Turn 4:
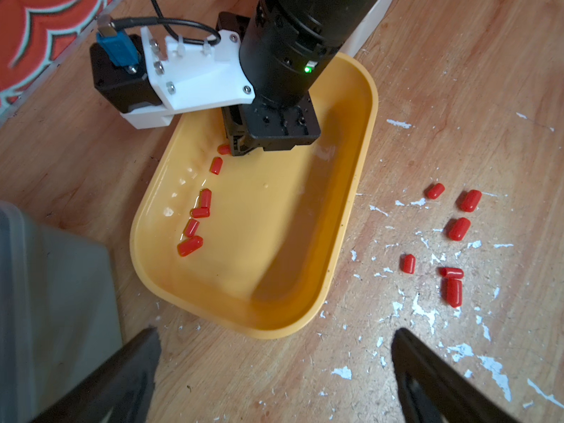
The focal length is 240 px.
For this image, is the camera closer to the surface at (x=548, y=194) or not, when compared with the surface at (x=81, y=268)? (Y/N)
N
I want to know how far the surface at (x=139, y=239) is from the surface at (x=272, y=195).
approx. 13.4 centimetres
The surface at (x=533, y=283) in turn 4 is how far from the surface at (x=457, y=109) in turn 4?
approx. 18.8 centimetres
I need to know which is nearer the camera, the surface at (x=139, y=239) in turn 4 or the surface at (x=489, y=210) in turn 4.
the surface at (x=139, y=239) in turn 4
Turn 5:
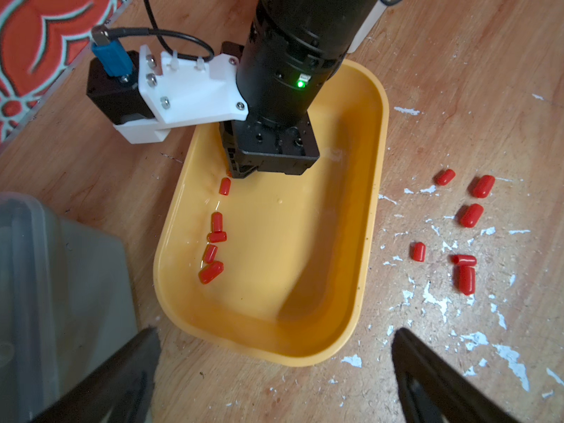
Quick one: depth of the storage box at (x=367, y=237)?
approx. 19.2 centimetres
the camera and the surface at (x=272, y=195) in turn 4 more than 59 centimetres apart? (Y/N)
N
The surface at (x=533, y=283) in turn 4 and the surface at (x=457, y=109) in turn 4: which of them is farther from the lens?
the surface at (x=457, y=109) in turn 4
